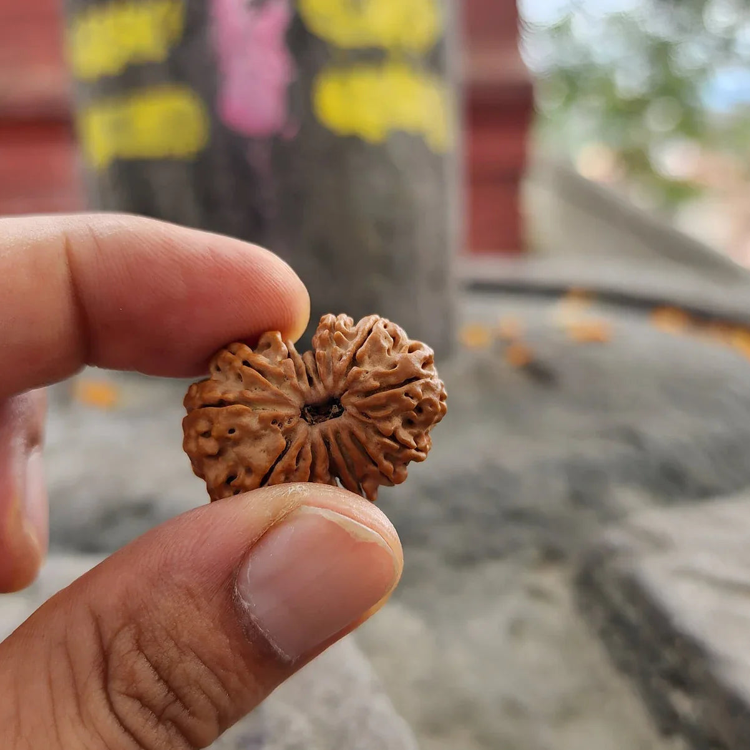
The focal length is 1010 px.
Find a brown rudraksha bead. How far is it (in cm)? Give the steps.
Position in the image: (316, 410)
Edges: (185, 434), (443, 384)
Span in pixels = √((443 - 185)² + (434 - 384)²) = 263 px
Real span ≈ 2.9 cm
Distance = focal length × real span / span in pixels = 1010 × 2.9 / 263 = 11.1 cm
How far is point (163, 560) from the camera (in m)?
0.103
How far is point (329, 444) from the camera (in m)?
0.112
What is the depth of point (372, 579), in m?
0.103
